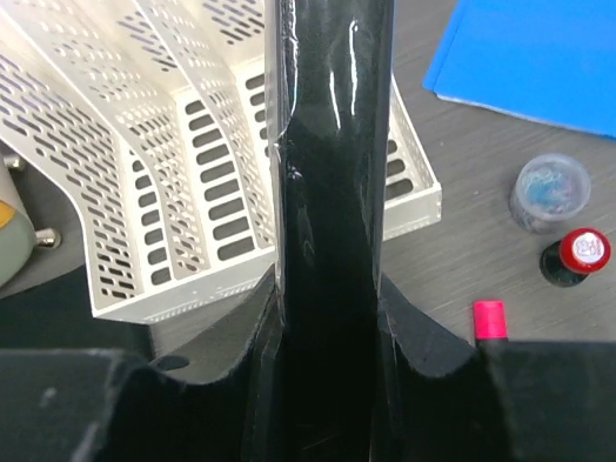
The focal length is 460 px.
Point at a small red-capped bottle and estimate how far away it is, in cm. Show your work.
Position in the image: (576, 256)
Opposite edges: (563, 238), (587, 274)
Apparent size = √((587 − 563)² + (274 − 238)²) = 43 px
Actual size ≈ 3.3 cm
Distance from the camera = focal length × actual size ÷ apparent size = 460 × 3.3 ÷ 43 = 35.3 cm
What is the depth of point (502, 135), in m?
0.470
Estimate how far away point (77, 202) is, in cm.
43.7
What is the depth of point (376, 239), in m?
0.097
